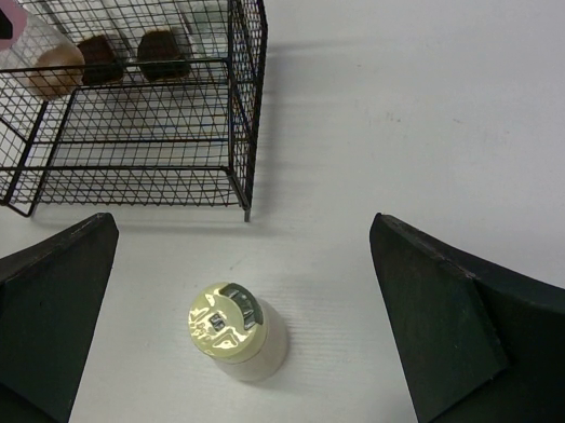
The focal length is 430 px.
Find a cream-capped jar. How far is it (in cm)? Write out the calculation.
Position in the image: (233, 326)
Edges: (215, 359), (264, 302)
Apparent size = √((264 - 215)² + (359 - 302)²) = 75 px
Actual size ≈ 4.7 cm
Depth = focal length · actual size / apparent size = 430 · 4.7 / 75 = 26.9 cm
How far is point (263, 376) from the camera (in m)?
0.329
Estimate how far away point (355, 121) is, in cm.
44.5
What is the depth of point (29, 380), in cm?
9.1
